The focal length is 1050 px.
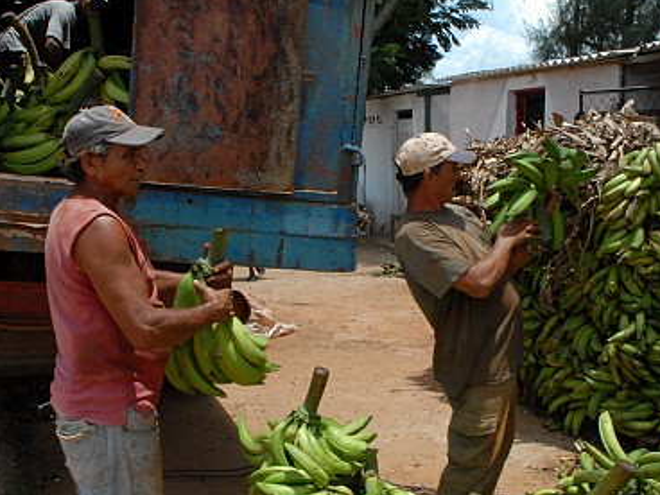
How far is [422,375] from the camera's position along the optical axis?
30.0 ft

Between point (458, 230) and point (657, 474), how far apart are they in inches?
68.6

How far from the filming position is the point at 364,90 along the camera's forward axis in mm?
5475

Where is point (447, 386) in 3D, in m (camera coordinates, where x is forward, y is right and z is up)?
(4.38, 0.49, -0.58)

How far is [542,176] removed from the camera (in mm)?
4354

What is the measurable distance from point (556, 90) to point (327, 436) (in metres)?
13.9

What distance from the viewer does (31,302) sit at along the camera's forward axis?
5.33 meters

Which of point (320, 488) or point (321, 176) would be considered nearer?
point (320, 488)

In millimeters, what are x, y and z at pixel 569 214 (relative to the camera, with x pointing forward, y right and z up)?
(7212, 1646, 227)

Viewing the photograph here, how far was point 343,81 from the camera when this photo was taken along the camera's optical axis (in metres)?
5.38

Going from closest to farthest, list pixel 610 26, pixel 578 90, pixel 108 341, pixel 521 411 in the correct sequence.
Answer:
1. pixel 108 341
2. pixel 521 411
3. pixel 578 90
4. pixel 610 26

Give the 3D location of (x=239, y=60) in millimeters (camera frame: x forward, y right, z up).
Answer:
(5157, -438, 906)

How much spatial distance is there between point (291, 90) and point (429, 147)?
1170mm

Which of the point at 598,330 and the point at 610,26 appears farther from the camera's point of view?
the point at 610,26

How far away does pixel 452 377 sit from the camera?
4.35 m

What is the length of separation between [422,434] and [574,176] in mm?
3255

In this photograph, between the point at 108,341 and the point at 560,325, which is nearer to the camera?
the point at 108,341

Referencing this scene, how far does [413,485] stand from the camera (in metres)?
6.17

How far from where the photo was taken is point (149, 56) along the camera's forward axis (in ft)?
16.6

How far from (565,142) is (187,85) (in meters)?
3.42

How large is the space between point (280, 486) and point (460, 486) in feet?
2.61

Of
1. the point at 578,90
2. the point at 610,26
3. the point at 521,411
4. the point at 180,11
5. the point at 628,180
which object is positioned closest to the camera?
the point at 180,11

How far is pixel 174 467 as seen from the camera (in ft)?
20.7
